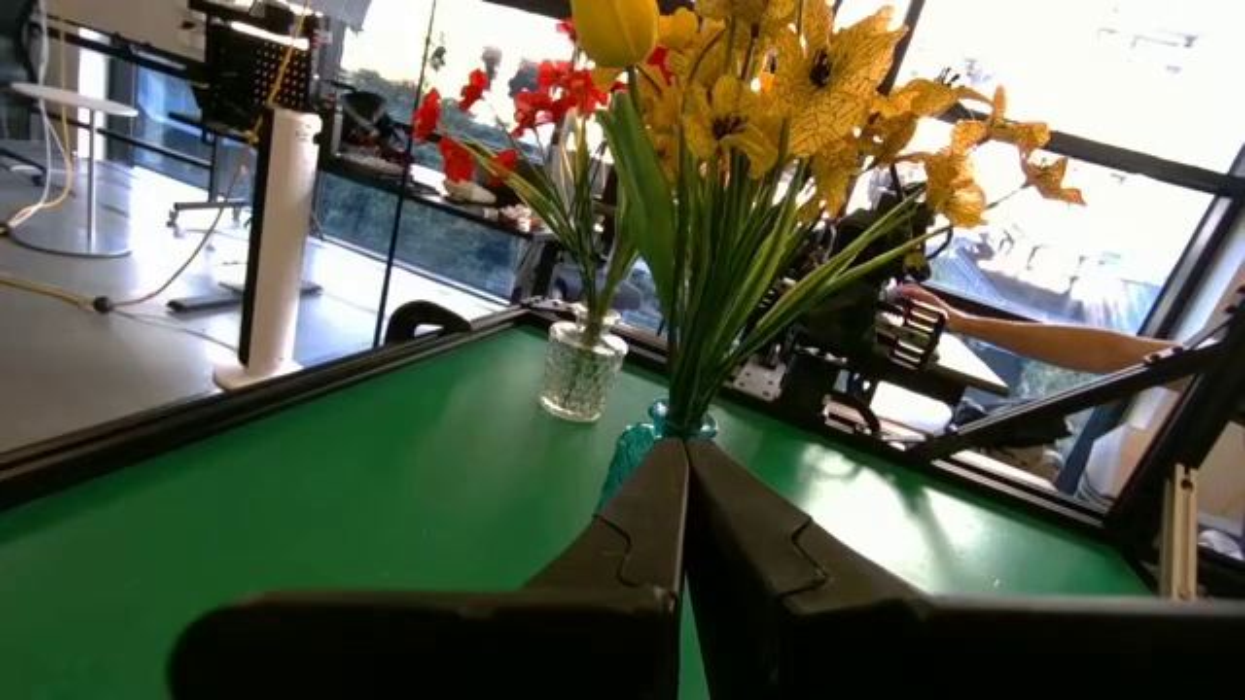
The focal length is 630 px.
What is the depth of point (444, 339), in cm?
65.4
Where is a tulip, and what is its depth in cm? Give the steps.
Pixel: (619, 47)
Edges: (578, 34), (656, 34)
Span in pixels = 656 - 578 = 78 px
True span ≈ 3.3 cm
Depth = focal length * true span / span in pixels = 630 * 3.3 / 78 = 26.7 cm
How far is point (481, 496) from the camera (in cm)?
43.0
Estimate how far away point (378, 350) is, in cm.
56.7
